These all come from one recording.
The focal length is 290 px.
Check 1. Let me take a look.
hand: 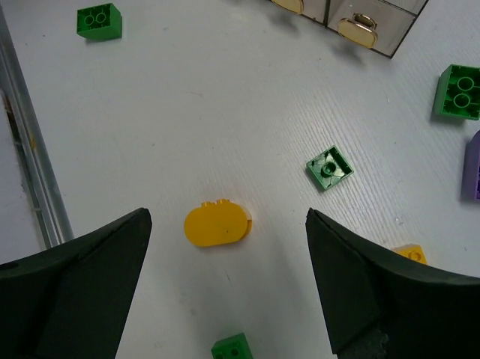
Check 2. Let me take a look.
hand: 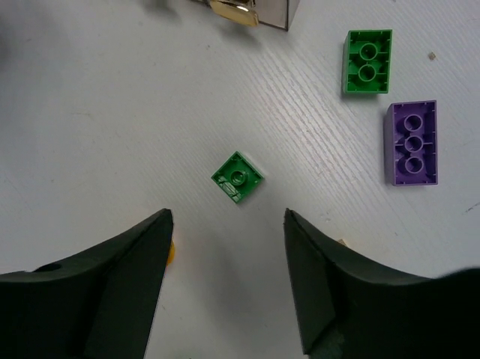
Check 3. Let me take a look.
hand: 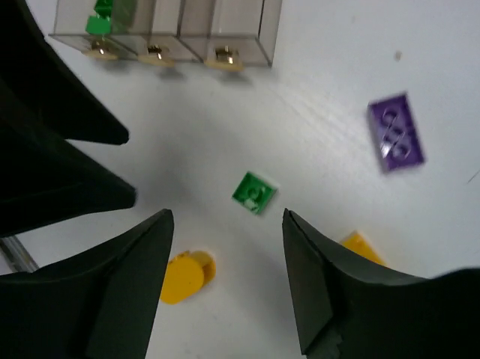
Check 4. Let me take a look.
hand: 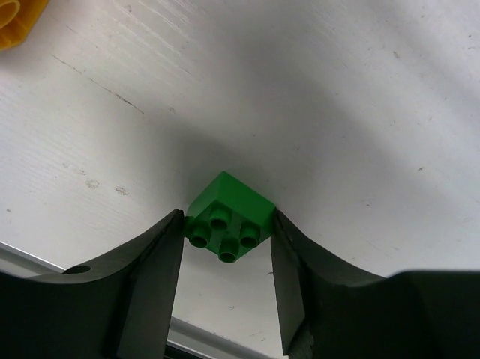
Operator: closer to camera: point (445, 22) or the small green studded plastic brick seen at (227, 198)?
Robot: point (445, 22)
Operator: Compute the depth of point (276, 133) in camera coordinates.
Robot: 118 millimeters
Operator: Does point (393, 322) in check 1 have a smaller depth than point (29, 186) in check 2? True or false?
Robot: true
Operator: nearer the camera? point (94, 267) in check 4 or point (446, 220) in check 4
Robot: point (94, 267) in check 4
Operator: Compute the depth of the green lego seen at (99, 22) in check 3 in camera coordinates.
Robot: 334 millimeters
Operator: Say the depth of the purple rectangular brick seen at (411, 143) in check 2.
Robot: 227 millimeters
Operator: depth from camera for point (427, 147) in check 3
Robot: 263 millimeters
